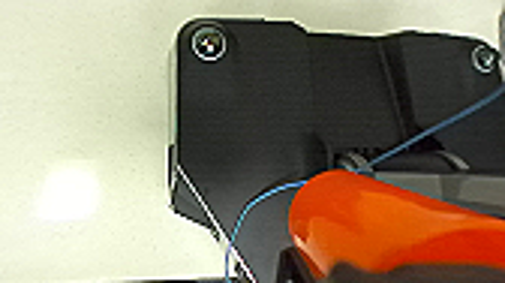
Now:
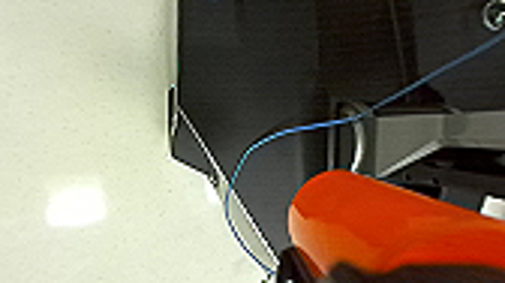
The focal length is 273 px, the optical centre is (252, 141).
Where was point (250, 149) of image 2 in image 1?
[251, 203]
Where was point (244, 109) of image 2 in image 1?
[244, 164]
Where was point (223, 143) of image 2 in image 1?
[223, 197]
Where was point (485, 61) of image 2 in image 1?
[484, 111]
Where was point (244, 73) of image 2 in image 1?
[244, 128]
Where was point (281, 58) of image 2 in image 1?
[279, 114]
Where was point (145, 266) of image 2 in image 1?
out of view
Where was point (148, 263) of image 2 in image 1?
out of view
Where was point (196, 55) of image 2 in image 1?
[198, 113]
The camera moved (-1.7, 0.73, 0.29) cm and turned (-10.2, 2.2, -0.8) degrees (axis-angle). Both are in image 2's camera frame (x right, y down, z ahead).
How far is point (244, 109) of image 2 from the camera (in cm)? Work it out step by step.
Match in image 1: (244, 164)
Lens distortion: small
Corrected for the turn = (244, 164) rotated by (10.2, -2.2, 0.8) degrees = (233, 115)
Shift in x = 233 - 244 = -11 px
Pixels from centre = 233 - 252 = -19 px
Depth = (focal length × move right - pixels from centre × move ahead) / shift = (273 × (-1.7) - (-19) × 0.29) / (-11) = (-464.1 - (-5.51)) / (-11) = -458.59 / (-11) = 41.7 cm
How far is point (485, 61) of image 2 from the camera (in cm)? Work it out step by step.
Match in image 1: (484, 111)
Lens distortion: small
Corrected for the turn = (484, 111) rotated by (10.2, -2.2, 0.8) degrees = (475, 65)
Shift in x = 475 - 485 = -10 px
Pixels from centre = 475 - 252 = 223 px
Depth = (focal length × move right - pixels from centre × move ahead) / shift = (273 × (-1.7) - 223 × 0.29) / (-10) = (-464.1 - 64.67) / (-10) = -528.77 / (-10) = 52.9 cm
